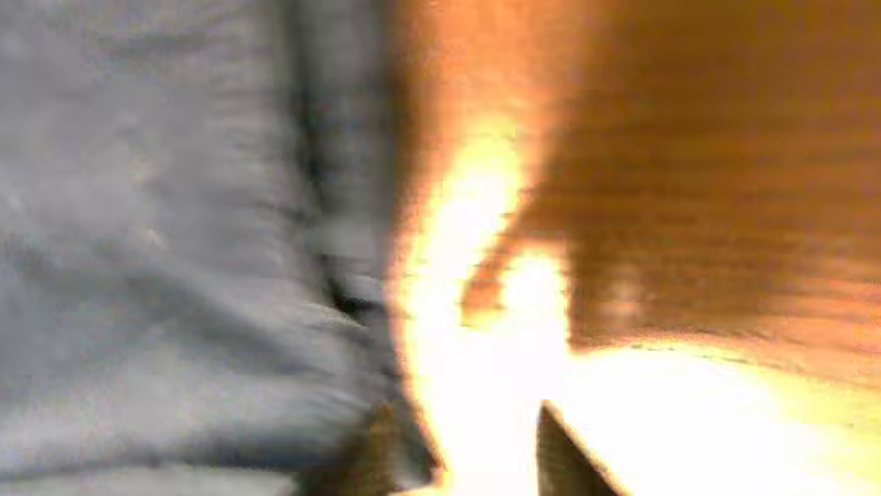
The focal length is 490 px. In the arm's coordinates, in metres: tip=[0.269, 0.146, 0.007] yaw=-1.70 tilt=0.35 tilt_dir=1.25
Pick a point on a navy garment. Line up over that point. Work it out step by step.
Navy garment: at (189, 360)
Going straight down, the gripper lands at: (489, 385)
Gap right in the image ~ -0.100 m
Gap up in the image ~ -0.019 m (measured in the arm's xy plane; from this camera angle, the point appears above the landing spot)
Image right, in the arm's axes = (cos(yaw), sin(yaw)) = (cos(-1.70), sin(-1.70)) = (-0.129, -0.992)
Image up, in the arm's axes = (-sin(yaw), cos(yaw)) = (0.992, -0.129)
Move = gap right * image right + gap up * image up = -0.100 * (-0.129, -0.992) + (-0.019) * (0.992, -0.129) = (-0.006, 0.102) m
Goal = tip + move = (0.269, 0.146) + (-0.006, 0.102) = (0.263, 0.248) m
Length of the move = sqrt((-0.006)**2 + 0.102**2) = 0.102 m
Lined up before the move (within 0.02 m)? 0.102 >= 0.02, so no
